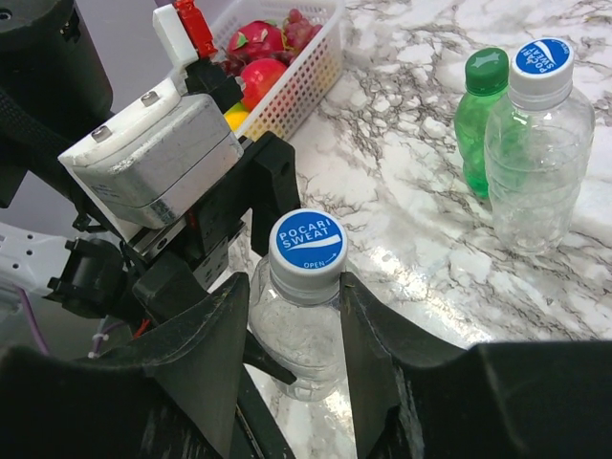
Input: What depth does the camera see the spot at x=338, y=394 at? (Unit: metres) Use a full sentence.
Output: The z-distance from the camera to the spot at x=338, y=394 is 0.374 metres.
Input: What depth does the camera see the spot at x=477, y=221 at? (Unit: metres) Use a full sentence.
Output: The z-distance from the camera to the spot at x=477, y=221 is 0.391 metres.
Input: What depth does the camera see the spot at x=500, y=426 at? (Unit: metres) Use a full sentence.
Output: The z-distance from the camera to the spot at x=500, y=426 is 0.032 metres.
